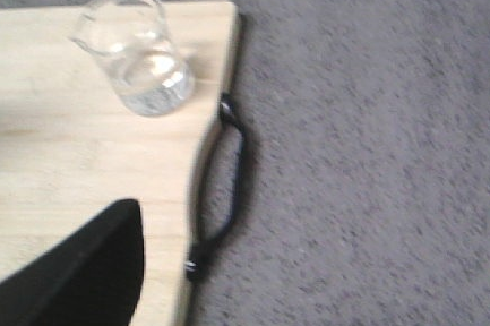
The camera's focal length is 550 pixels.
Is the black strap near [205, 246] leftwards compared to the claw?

yep

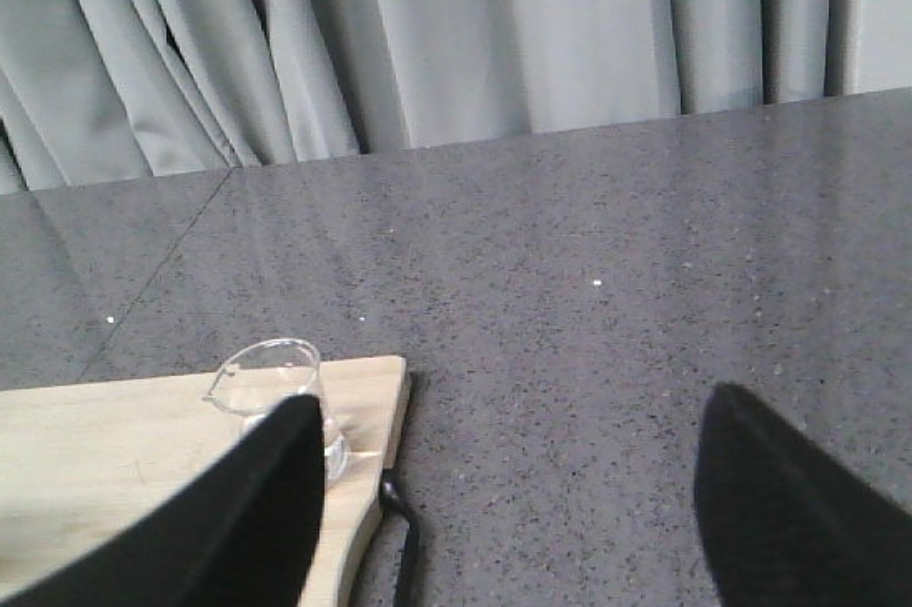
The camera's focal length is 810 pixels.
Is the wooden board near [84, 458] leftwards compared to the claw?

yep

